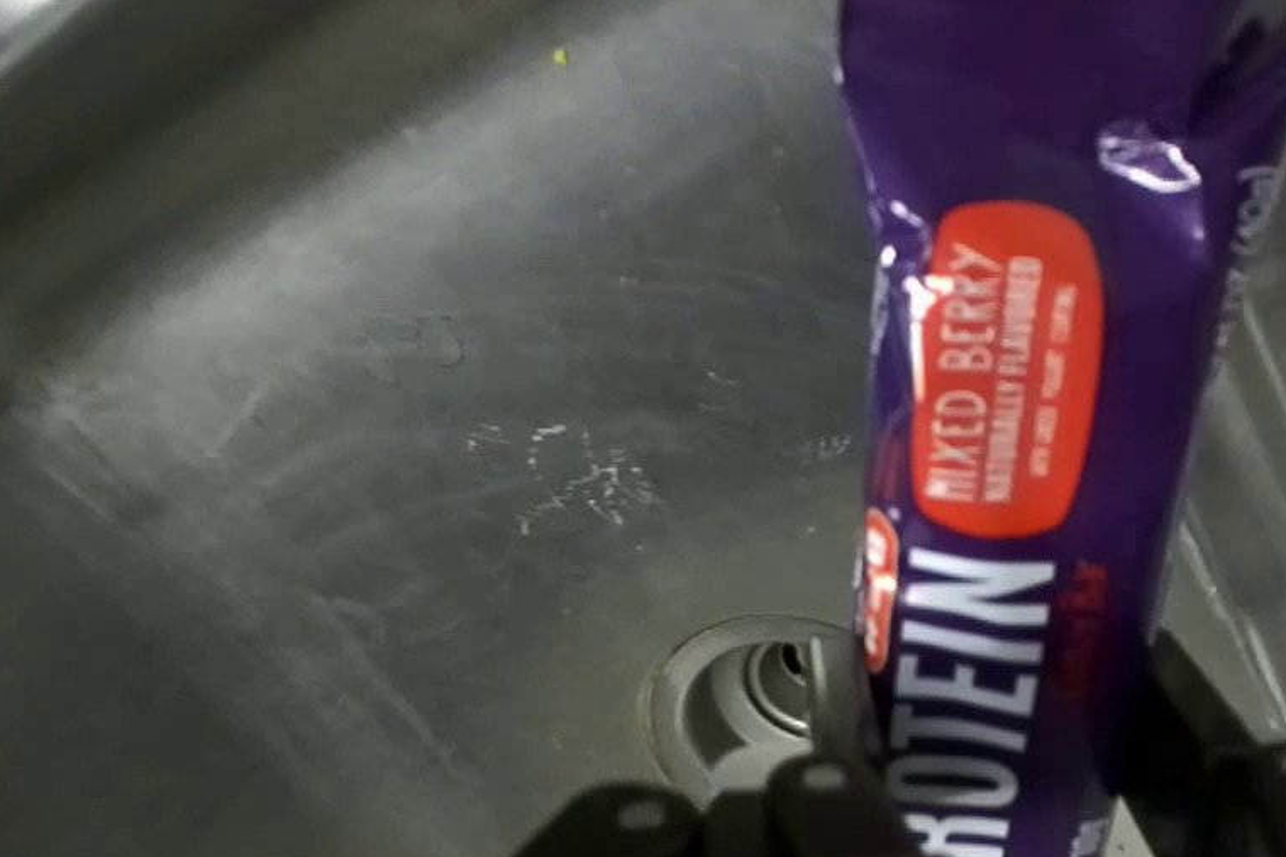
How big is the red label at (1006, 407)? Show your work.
Physical size ≈ 3.5 cm
Endpoints: (1005, 538), (1009, 202)
Size in the image = √((1009 - 1005)² + (538 - 202)²) = 336 px
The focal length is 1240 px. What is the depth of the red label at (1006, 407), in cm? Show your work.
Distance = focal length × physical size / size in the image = 1240 × 3.5 / 336 = 12.9 cm
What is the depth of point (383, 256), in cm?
36.6
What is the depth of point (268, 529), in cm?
43.5
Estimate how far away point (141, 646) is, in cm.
43.4
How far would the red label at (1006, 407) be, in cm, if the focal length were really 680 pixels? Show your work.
Distance = focal length × physical size / size in the image = 680 × 3.5 / 336 = 7.1 cm
